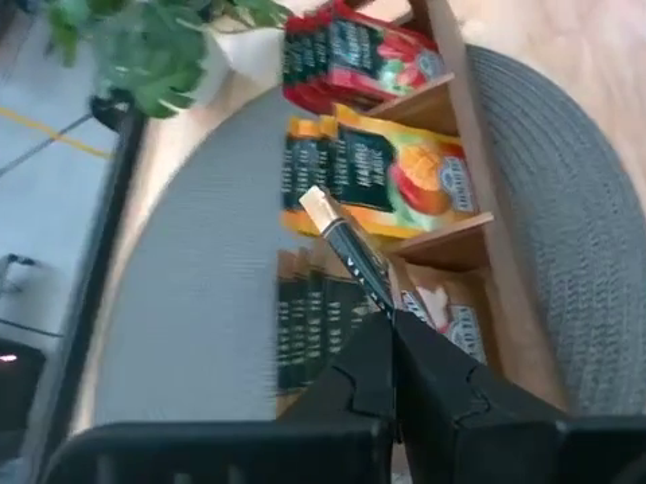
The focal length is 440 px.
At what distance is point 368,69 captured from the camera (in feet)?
0.719

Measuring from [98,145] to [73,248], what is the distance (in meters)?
0.729

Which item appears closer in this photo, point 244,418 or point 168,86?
point 244,418

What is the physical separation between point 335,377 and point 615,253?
0.518 ft

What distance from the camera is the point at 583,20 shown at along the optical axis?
0.227m

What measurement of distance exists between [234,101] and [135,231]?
0.152 metres

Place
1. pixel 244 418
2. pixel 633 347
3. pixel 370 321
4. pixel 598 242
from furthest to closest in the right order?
1. pixel 244 418
2. pixel 598 242
3. pixel 633 347
4. pixel 370 321

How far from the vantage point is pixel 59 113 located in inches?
123.34

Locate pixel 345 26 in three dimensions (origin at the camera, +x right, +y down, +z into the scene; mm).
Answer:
(12, -113, 229)

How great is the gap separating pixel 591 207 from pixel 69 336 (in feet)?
1.272

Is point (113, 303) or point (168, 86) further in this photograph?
point (113, 303)

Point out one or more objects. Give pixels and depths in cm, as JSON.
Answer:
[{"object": "beige sachet", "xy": [343, 245], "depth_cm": 10.8}]

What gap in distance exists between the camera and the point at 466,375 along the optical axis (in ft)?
0.226

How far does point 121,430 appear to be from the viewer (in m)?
0.036

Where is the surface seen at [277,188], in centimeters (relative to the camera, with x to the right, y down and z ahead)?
(-3.2, -3.8, 31.8)

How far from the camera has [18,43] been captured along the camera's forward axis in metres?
3.815

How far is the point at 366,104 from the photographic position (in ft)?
0.714

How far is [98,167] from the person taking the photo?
2485 mm
